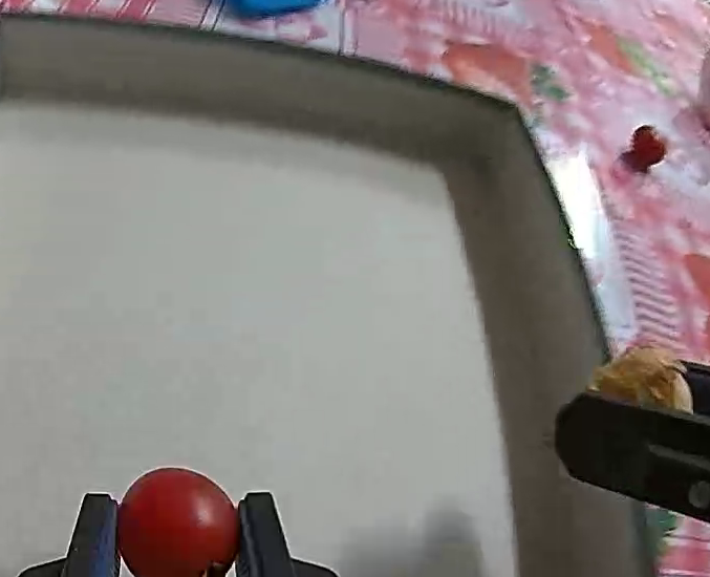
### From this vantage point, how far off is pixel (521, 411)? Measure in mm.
Maybe 201 millimetres.

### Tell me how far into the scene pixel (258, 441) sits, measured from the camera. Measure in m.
0.166 metres.

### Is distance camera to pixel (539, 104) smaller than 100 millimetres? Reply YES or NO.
NO

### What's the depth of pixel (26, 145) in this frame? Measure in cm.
Its depth is about 20.5 centimetres.

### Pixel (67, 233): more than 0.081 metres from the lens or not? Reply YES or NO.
YES

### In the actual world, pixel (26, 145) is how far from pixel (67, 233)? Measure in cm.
Best guess: 4.6 centimetres.

